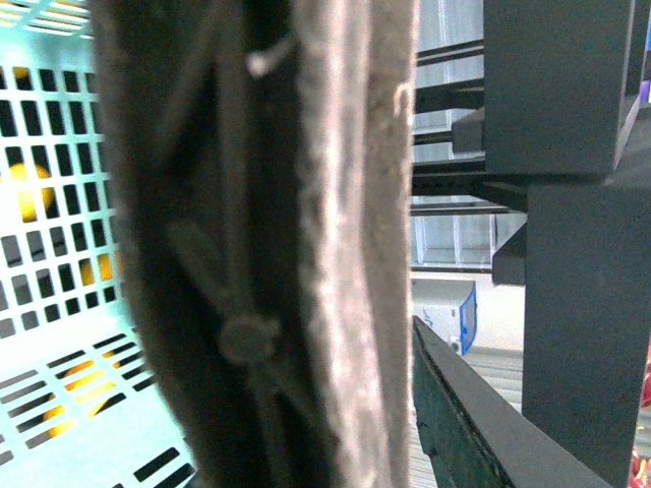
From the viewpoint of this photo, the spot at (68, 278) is 281mm away.
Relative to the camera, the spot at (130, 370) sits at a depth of 267mm.
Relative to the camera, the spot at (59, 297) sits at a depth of 275mm.
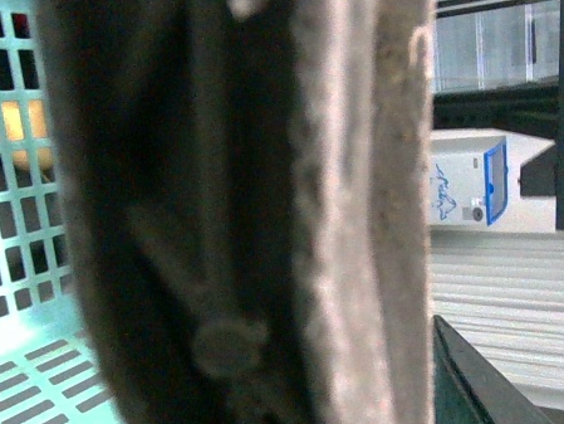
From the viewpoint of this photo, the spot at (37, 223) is 321mm away.
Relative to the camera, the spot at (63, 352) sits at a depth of 317mm.
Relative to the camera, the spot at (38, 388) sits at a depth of 291mm.
